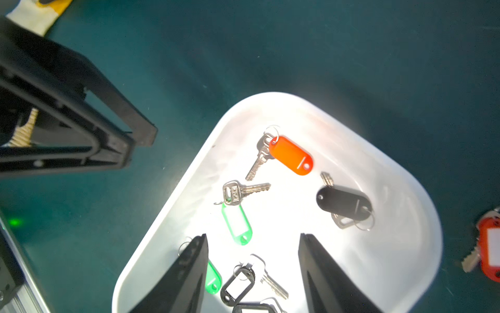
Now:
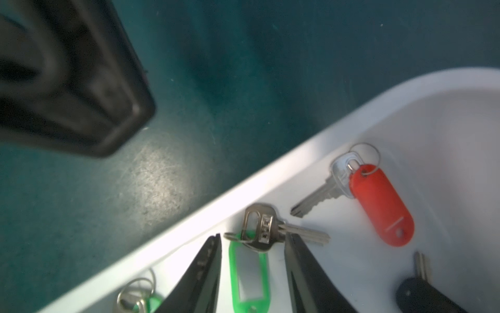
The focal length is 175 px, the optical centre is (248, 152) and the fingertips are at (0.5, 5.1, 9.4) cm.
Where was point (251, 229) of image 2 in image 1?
[228, 197]
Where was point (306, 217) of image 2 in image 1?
[254, 179]
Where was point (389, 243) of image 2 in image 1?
[302, 174]
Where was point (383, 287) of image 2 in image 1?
[309, 199]
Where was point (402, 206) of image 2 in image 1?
[302, 152]
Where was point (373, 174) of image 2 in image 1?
[279, 140]
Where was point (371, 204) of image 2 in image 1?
[283, 157]
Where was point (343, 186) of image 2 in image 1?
[267, 154]
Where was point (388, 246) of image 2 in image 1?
[302, 176]
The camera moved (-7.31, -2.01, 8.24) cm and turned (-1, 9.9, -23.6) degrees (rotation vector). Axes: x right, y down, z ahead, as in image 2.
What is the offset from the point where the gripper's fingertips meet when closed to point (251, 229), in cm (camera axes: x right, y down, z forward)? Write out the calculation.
Same point in image 1: (228, 197)
Lens distortion: small
Corrected for the turn = (228, 197) rotated by (1, -9.9, 23.6) degrees = (181, 177)
Disparity in x = 181 - 251 = -70 px
Pixels from centre = 181 - 248 = -67 px
Depth = (focal length * move right - pixels from centre * move ahead) / disparity = (175 * (-7.31) - (-67) * 8.24) / (-70) = (-1279.25 - (-552.08)) / (-70) = -727.17 / (-70) = 10.4 cm
Right of the camera: about 0.2 cm
Down from the camera: about 4.3 cm
Offset = (right, down, depth) - fingertips = (0.2, 4.3, 10.4) - (0.5, 5.1, 9.4) = (-0.3, -0.8, 1.0) cm
If I closed now, would that point be between the fingertips? maybe
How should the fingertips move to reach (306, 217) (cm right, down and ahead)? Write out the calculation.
Same point in image 1: (254, 179)
Lens distortion: small
Corrected for the turn = (254, 179) rotated by (1, -9.9, 23.6) degrees = (214, 170)
Disparity in x = 214 - 306 = -92 px
Pixels from centre = 214 - 248 = -34 px
Depth = (focal length * move right - pixels from centre * move ahead) / disparity = (175 * (-7.31) - (-34) * 8.24) / (-92) = (-1279.25 - (-280.16)) / (-92) = -999.09 / (-92) = 10.9 cm
Right of the camera: about 3.6 cm
Down from the camera: about 3.7 cm
Offset = (right, down, depth) - fingertips = (3.6, 3.7, 10.9) - (0.5, 5.1, 9.4) = (3.1, -1.4, 1.5) cm
If I closed now, would that point be between the fingertips? no
